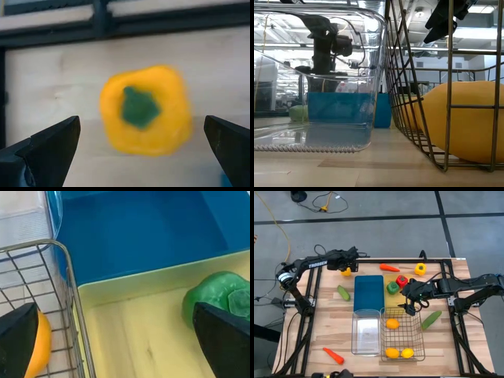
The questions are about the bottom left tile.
<question>What is the projected distance from the fingertips to the yellow tray @ 151,346 along the approach direction?
Options: 0.153 metres | 0.346 metres | 0.230 metres | 0.519 metres</question>
<answer>0.153 metres</answer>
<question>how far forward must the claw go to be level with the green pepper @ 225,301
Options: 0.123 metres | 0.200 metres</question>
<answer>0.123 metres</answer>
<question>The green pepper @ 225,301, left or right of the fingertips, and how much?
Options: left: 0.125 metres | right: 0.125 metres</question>
<answer>right: 0.125 metres</answer>
